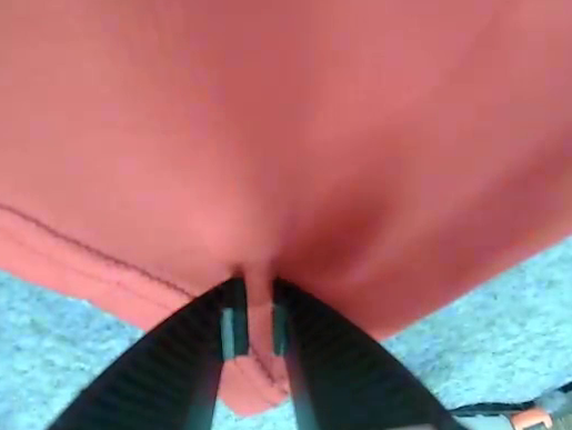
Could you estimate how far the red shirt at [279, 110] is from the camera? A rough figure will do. Roughly 4 in.
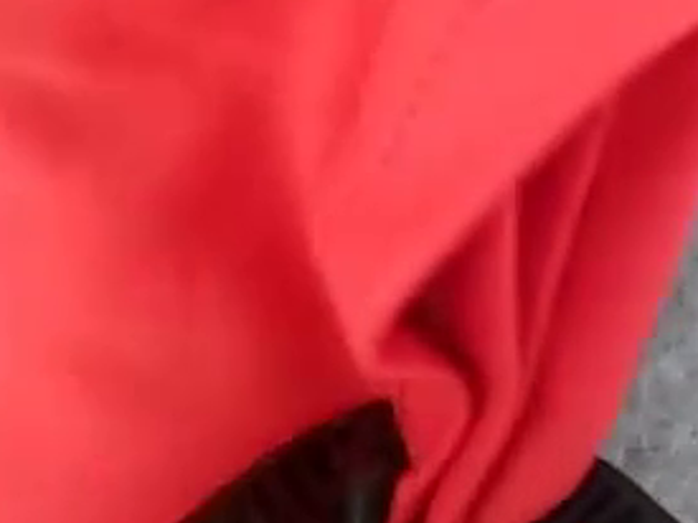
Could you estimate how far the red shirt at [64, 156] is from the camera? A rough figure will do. Roughly 4 in.
